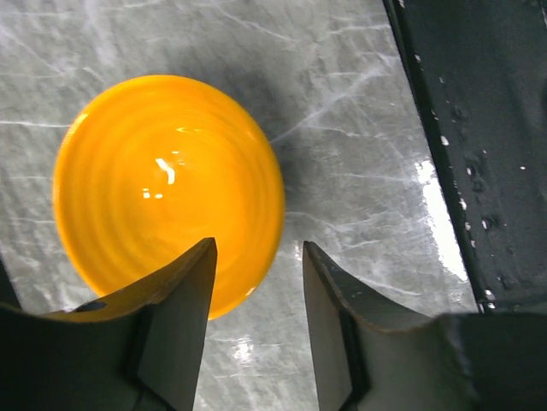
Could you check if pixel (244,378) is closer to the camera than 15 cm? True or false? false
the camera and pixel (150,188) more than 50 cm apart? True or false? false
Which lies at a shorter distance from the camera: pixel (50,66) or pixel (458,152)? pixel (458,152)
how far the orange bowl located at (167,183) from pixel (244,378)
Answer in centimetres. ~15.4 cm
